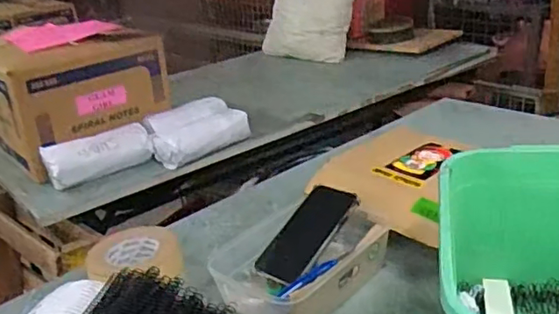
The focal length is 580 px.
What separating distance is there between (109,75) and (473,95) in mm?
1430

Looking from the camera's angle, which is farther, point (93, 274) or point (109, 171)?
point (109, 171)

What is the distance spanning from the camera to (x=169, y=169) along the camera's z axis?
157.7 centimetres

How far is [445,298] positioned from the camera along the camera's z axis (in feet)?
1.46

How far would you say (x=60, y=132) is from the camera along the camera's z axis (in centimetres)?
158.0

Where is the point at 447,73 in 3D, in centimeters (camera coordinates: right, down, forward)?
(62.6, -31.2, 215.4)

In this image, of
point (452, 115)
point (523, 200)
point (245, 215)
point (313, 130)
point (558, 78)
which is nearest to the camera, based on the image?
point (523, 200)

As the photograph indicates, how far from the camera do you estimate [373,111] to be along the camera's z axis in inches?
79.13

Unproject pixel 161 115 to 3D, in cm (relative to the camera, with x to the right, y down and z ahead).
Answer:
(-35.0, -12.4, 171.5)

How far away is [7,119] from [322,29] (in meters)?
1.48

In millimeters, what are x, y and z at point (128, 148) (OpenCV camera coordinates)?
(-412, -23, 1573)

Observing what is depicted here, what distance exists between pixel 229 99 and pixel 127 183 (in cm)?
58.2

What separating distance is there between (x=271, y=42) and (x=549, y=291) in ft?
7.37

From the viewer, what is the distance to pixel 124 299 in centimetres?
63.3

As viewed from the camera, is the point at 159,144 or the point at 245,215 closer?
the point at 245,215

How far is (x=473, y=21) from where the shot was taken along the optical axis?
101.01 inches

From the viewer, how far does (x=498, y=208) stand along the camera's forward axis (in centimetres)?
71.4

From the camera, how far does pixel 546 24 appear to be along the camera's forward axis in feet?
8.03

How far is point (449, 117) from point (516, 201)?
0.70 metres

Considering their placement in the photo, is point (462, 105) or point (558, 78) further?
point (558, 78)

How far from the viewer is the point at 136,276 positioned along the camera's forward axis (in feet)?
2.19

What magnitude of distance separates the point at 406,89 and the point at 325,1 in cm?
81.5

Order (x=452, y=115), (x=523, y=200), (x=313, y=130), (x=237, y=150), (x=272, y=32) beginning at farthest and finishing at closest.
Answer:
1. (x=272, y=32)
2. (x=313, y=130)
3. (x=237, y=150)
4. (x=452, y=115)
5. (x=523, y=200)
